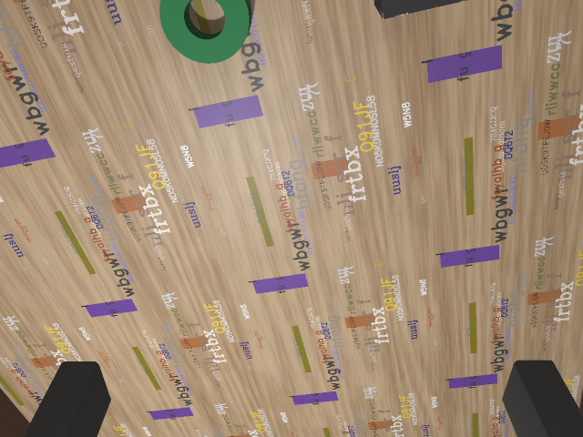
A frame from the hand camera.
fingertips—the roll of tape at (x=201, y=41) distance? Answer: 0.335 m
With respect to the gripper, is the point at (x=35, y=122) located on the left or on the right? Answer: left
Horizontally speaking, is the point at (x=169, y=35) right of the tool tip? Answer yes or no. Answer: no
How much more forward travel do the fingers need to be level with the point at (x=560, y=192)? Answer: 0.339 m
By how much should the gripper move forward to bring its tips level with the point at (x=35, y=122)? Answer: 0.349 m
Ignoring left-right and up-down, how far ahead of the fingers along the tool axis is the point at (x=169, y=35)? Answer: 0.326 m
Work out how far left or right the point at (x=560, y=192) is from the claw. Answer: right by 0.253 m
